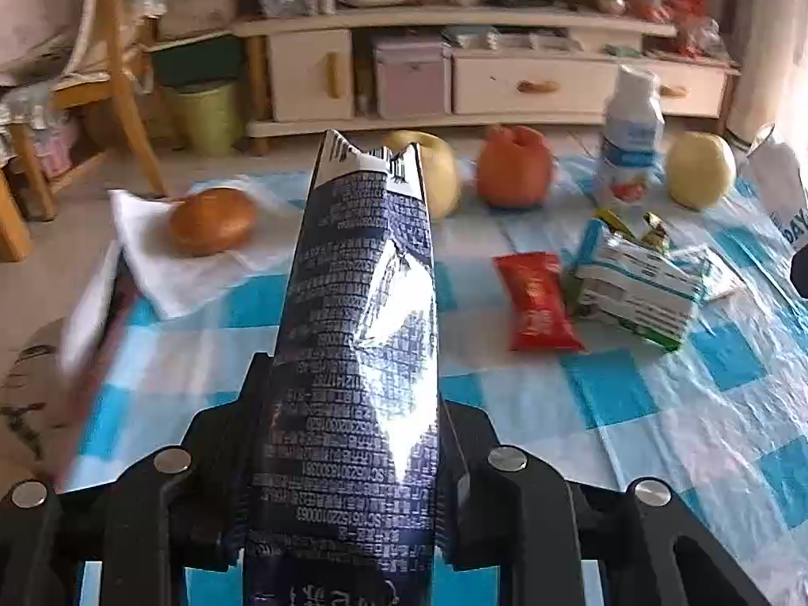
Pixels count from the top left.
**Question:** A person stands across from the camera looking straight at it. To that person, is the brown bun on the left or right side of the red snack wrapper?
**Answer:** right

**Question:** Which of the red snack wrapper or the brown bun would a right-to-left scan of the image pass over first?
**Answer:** the red snack wrapper

